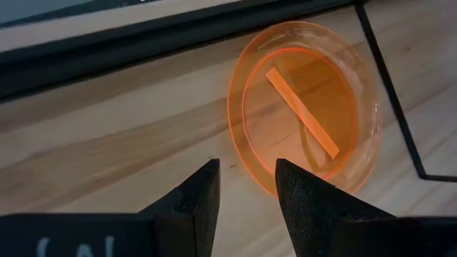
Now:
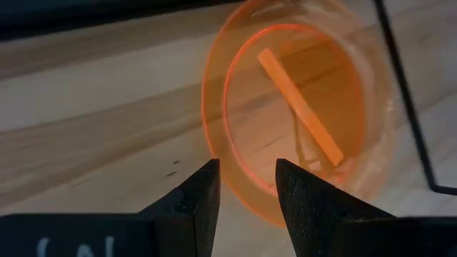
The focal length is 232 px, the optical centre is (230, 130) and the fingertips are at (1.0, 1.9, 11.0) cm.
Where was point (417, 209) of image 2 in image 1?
[406, 196]
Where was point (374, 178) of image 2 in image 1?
[366, 167]
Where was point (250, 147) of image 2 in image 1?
[265, 145]
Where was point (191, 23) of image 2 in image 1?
[218, 52]
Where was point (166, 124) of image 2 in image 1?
[203, 129]
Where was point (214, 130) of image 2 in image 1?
[237, 132]
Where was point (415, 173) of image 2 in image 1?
[405, 164]
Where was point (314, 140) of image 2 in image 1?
[314, 138]
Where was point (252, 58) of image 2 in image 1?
[262, 76]
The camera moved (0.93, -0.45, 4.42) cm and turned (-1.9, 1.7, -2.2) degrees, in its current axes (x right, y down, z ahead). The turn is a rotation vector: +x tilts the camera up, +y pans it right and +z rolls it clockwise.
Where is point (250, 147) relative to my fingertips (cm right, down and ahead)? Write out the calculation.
Same point in image 1: (265, 145)
Lens distortion: small
With the camera's turn undone = (265, 145) rotated by (1.9, -1.7, 2.2) degrees = (257, 138)
Shift in y = 138 − 147 = -9 px, too small to triangulate
Depth ≈ 14.4 cm
Right of the camera = (x − centre x) × depth ÷ focal length = (250 − 230) × 14.4 ÷ 232 = 1.2 cm
Down from the camera = (y − centre y) × depth ÷ focal length = (147 − 130) × 14.4 ÷ 232 = 1.1 cm
From the fingertips = (right, down, depth) − fingertips = (1.2, 1.1, 14.4) − (1.0, 1.9, 11.0) = (0.2, -0.8, 3.4) cm
Would closing now pinch that exact spot? no
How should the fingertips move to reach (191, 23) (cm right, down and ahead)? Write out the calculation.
Same point in image 1: (218, 52)
Lens distortion: small
With the camera's turn undone = (218, 52) rotated by (1.9, -1.7, 2.2) degrees = (214, 43)
Shift in x = 214 − 191 = 23 px
Pixels from centre = 214 − 230 = -16 px
Depth = (focal length × move right − pixels from centre × move ahead) ÷ shift = (232 × 0.93 − (-16) × 4.42) ÷ 23 = (215.76 − (-70.72)) ÷ 23 = 286.48 ÷ 23 = 12.5 cm
Right of the camera = (x − centre x) × depth ÷ focal length = (191 − 230) × 12.5 ÷ 232 = -2.1 cm
Down from the camera = (y − centre y) × depth ÷ focal length = (23 − 130) × 12.5 ÷ 232 = -5.8 cm
From the fingertips = (right, down, depth) − fingertips = (-2.1, -5.8, 12.5) − (1.0, 1.9, 11.0) = (-3.1, -7.7, 1.5) cm
Would closing now pinch that exact spot? no
